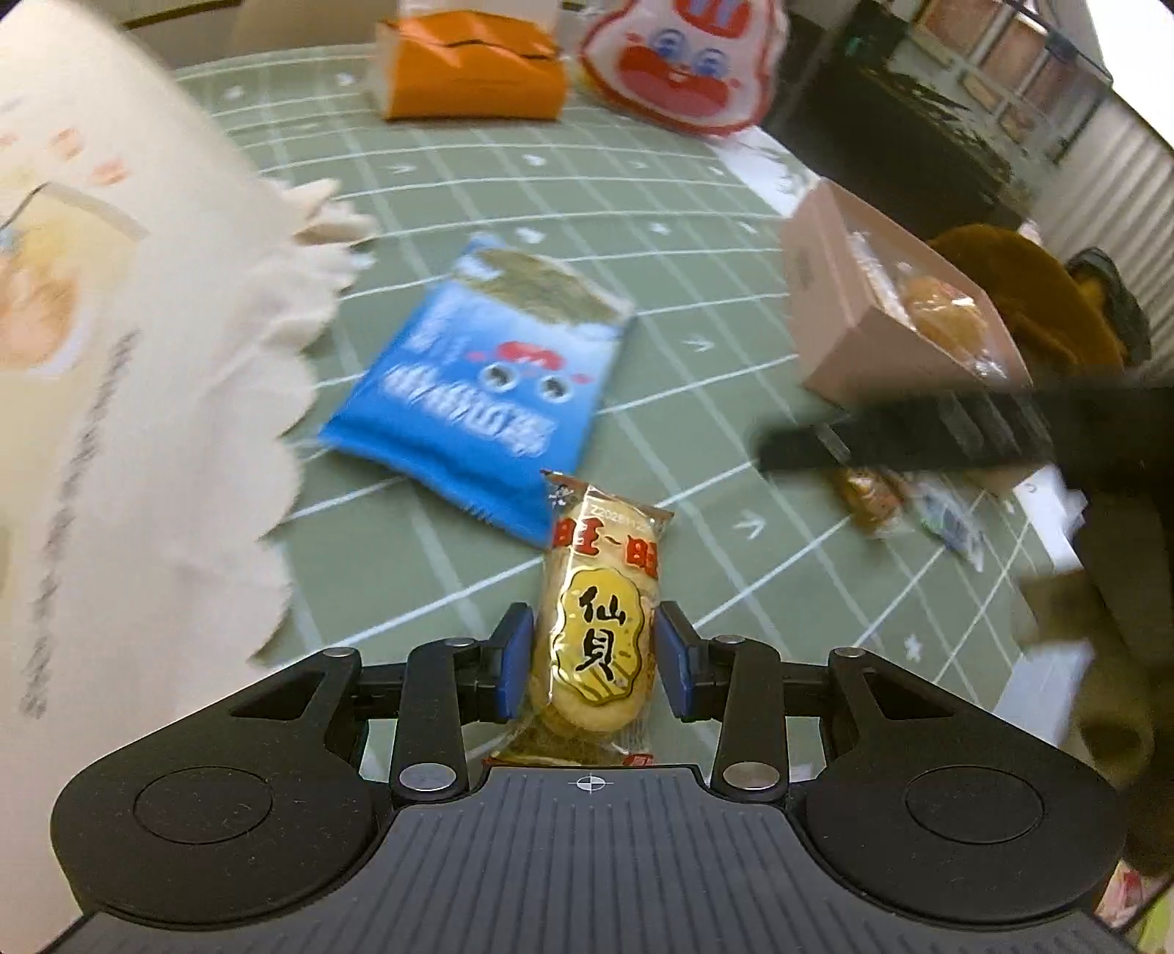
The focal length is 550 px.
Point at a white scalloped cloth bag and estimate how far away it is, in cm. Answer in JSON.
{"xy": [132, 410], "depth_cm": 12.3}
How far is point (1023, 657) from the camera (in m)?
0.258
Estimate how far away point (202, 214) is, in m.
0.153
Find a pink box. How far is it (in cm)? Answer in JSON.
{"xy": [866, 315], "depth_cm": 25.6}
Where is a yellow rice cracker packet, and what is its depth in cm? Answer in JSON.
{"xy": [599, 630], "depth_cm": 14.0}
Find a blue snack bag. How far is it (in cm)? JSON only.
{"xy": [478, 388], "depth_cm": 20.6}
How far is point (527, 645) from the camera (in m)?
0.128
